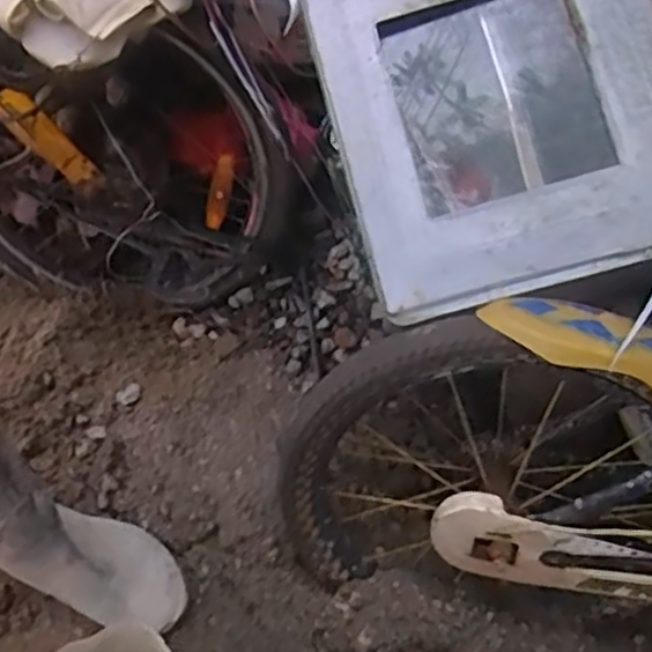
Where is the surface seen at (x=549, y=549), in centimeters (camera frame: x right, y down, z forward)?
(20.2, 20.0, 73.9)

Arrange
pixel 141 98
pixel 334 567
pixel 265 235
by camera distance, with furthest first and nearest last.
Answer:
pixel 265 235 → pixel 141 98 → pixel 334 567

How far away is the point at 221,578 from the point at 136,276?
0.443m

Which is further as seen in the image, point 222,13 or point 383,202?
point 222,13

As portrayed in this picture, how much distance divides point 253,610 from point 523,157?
0.565 m

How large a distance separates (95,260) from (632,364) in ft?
2.523

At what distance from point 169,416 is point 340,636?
1.027ft

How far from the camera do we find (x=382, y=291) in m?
0.721

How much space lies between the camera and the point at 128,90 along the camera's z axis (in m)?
0.963

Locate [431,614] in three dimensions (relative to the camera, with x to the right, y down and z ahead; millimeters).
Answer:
(110, 293, 852)

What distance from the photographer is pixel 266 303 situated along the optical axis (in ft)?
3.535

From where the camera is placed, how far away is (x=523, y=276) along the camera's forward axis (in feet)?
2.290

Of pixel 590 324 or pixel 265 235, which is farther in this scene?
pixel 265 235

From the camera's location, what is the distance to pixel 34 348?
103.3 centimetres

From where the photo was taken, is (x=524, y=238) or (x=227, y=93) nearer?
(x=524, y=238)

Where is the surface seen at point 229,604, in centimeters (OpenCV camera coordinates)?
(-10.5, 30.3, 91.9)

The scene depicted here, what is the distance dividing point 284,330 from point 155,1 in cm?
42.7

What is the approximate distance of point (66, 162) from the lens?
0.950 metres

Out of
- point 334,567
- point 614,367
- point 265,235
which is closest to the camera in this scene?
point 614,367

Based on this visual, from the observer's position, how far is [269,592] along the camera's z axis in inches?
35.88

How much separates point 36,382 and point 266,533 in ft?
1.130

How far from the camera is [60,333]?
1049 millimetres

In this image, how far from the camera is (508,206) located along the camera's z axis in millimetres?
711
